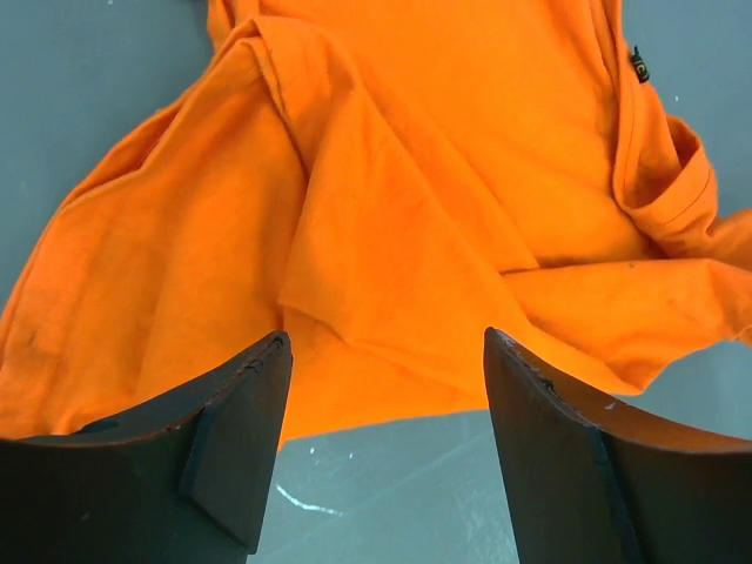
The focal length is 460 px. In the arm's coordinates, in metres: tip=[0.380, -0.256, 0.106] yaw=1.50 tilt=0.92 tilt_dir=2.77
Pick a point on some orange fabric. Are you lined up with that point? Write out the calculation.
Orange fabric: pixel (388, 179)
Spot straight below the gripper: (341, 325)
Error right in the image ≈ 0.024 m
Error up in the image ≈ 0.067 m
Image right, in the arm's axes = (cos(yaw), sin(yaw)) = (cos(1.50), sin(1.50)) = (0.071, 0.997)
Image up, in the arm's axes = (-sin(yaw), cos(yaw)) = (-0.997, 0.071)
Move = error right × image right + error up × image up = 0.024 × (0.071, 0.997) + 0.067 × (-0.997, 0.071) = (-0.065, 0.029) m
New position = tip + move = (0.380, -0.256) + (-0.065, 0.029) = (0.315, -0.227) m
Distance to move = √((-0.065)² + 0.029²) = 0.071 m
Lined up (within 0.02 m)? 0.071 ≥ 0.02, so no
